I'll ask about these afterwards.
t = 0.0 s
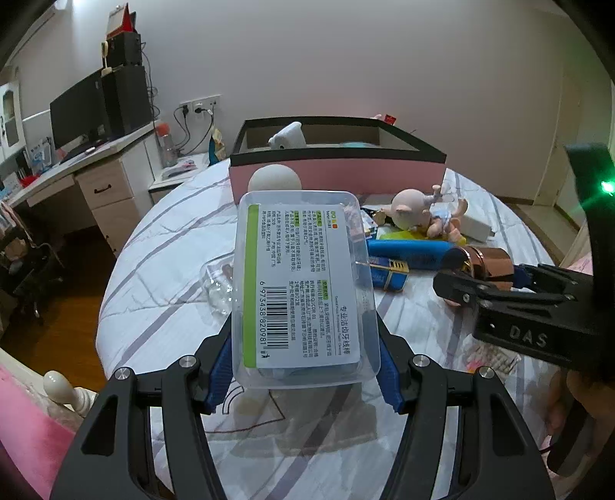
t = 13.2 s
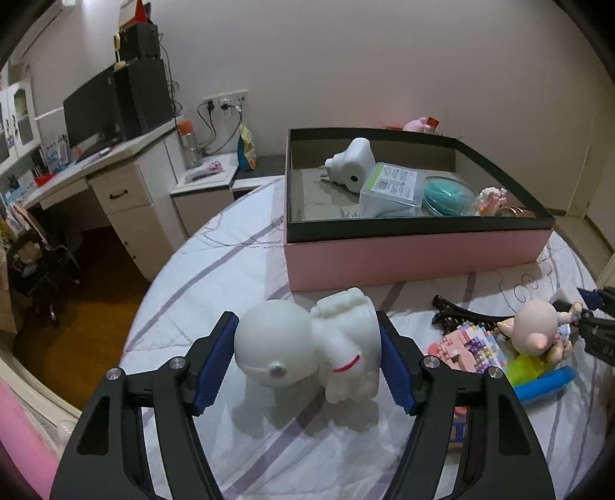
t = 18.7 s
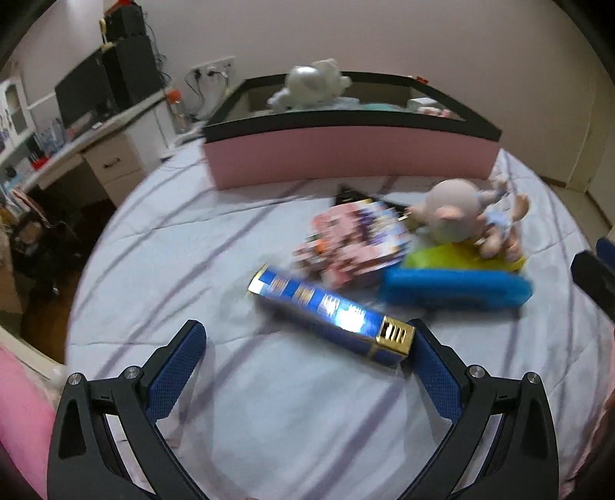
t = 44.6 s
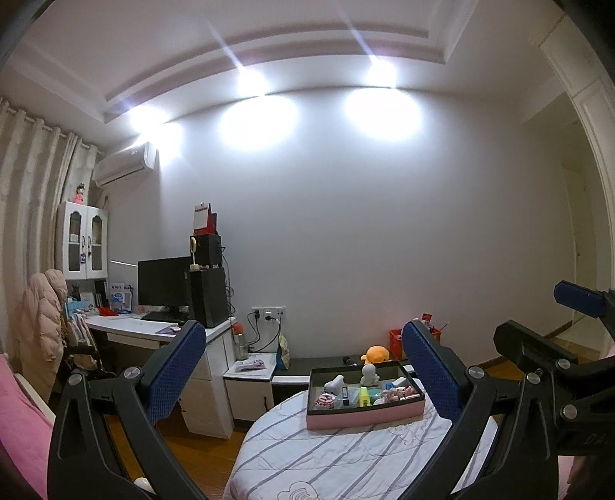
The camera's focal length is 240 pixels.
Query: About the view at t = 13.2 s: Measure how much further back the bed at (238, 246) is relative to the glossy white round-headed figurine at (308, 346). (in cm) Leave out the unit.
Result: 11.8
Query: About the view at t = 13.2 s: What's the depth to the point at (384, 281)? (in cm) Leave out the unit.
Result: 17.0
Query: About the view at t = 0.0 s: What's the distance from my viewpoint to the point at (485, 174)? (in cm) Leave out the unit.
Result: 161.5
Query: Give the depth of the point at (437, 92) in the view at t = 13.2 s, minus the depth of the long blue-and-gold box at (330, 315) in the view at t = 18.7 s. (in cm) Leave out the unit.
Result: 85.6
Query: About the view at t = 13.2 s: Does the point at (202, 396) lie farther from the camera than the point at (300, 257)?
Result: No.
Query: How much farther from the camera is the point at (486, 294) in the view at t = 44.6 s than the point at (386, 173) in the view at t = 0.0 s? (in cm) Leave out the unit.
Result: 124.5
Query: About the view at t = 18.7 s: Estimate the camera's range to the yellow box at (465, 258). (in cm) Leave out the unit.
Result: 11.8
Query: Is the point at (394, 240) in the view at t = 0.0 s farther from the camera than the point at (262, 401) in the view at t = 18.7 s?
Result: Yes.
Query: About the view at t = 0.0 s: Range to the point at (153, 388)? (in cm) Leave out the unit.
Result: 6.0
